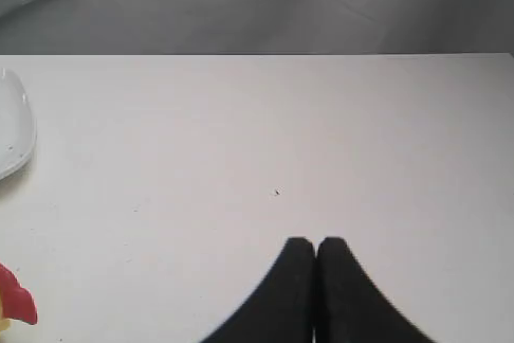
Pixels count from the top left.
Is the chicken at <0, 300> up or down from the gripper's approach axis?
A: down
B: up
A
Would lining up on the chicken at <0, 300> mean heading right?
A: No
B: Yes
A
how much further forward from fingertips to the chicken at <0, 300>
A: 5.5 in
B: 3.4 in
A
